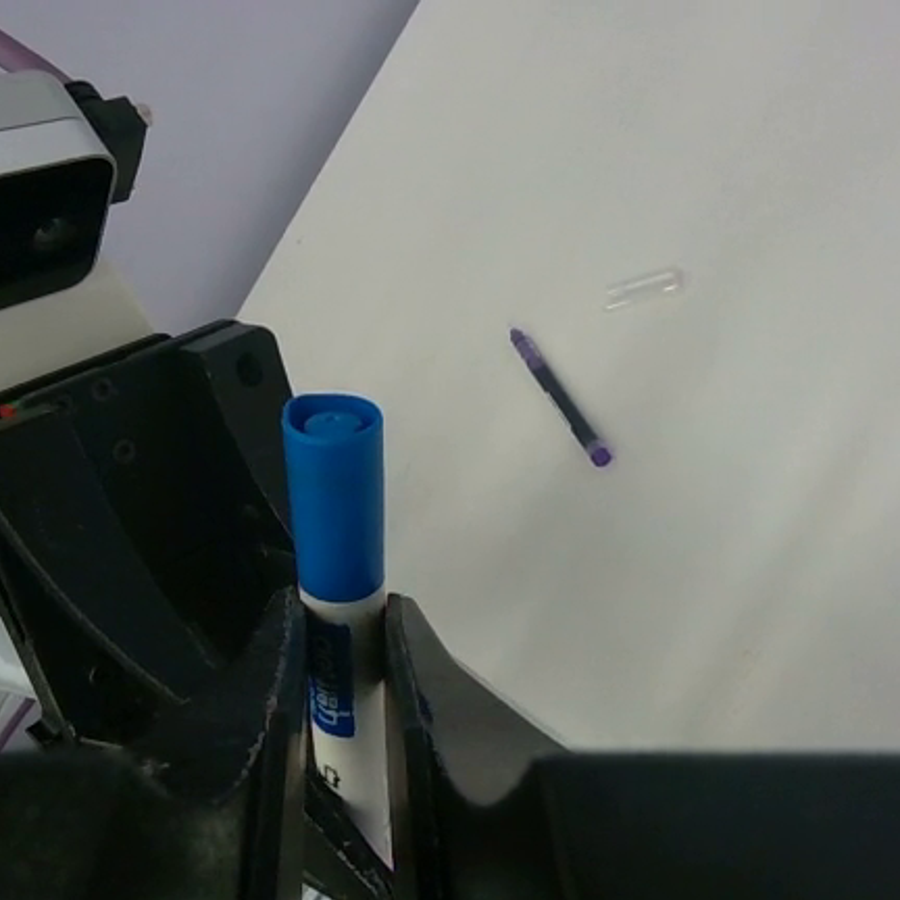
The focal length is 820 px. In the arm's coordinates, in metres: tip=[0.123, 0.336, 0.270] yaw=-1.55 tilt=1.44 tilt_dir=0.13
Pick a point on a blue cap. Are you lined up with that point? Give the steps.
Blue cap: pixel (332, 490)
Spot straight below the gripper: (793, 805)
Error right in the picture: about 0.023 m (measured in the arm's xy plane; from this camera angle, the point appears left of the landing spot)
Error up in the picture: about 0.005 m
Picture right, in the arm's axes = (cos(yaw), sin(yaw)) = (cos(-1.55), sin(-1.55)) = (0.021, -1.000)
Picture up, in the arm's axes = (-sin(yaw), cos(yaw)) = (1.000, 0.021)
Move = error right * picture right + error up * picture up = 0.023 * (0.021, -1.000) + 0.005 * (1.000, 0.021) = (0.005, -0.023) m
New position = tip + move = (0.123, 0.336) + (0.005, -0.023) = (0.128, 0.313) m
Length of the move = sqrt(0.005^2 + (-0.023)^2) = 0.024 m
Lined up (within 0.02 m)? 0.024 >= 0.02, so no
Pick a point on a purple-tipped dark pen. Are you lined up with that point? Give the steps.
Purple-tipped dark pen: pixel (561, 398)
Spot straight below the gripper: (793, 805)
Error right in the picture: about -0.060 m
Error up in the picture: about 0.221 m
Picture right, in the arm's axes = (cos(yaw), sin(yaw)) = (cos(-1.55), sin(-1.55)) = (0.021, -1.000)
Picture up, in the arm's axes = (-sin(yaw), cos(yaw)) = (1.000, 0.021)
Move = error right * picture right + error up * picture up = -0.060 * (0.021, -1.000) + 0.221 * (1.000, 0.021) = (0.220, 0.065) m
New position = tip + move = (0.123, 0.336) + (0.220, 0.065) = (0.343, 0.401) m
Length of the move = sqrt(0.220^2 + 0.065^2) = 0.229 m
Lined up (within 0.02 m)? 0.229 >= 0.02, so no
